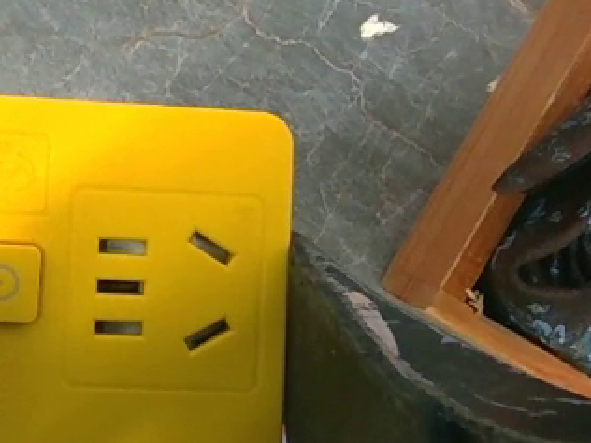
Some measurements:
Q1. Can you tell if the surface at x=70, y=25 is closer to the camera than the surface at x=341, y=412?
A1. no

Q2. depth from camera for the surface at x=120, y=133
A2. about 122 mm

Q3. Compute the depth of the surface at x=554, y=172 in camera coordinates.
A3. about 189 mm

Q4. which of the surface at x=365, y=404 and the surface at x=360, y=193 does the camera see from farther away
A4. the surface at x=360, y=193

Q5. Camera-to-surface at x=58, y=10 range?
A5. about 236 mm

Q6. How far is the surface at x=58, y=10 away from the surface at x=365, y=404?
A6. about 179 mm

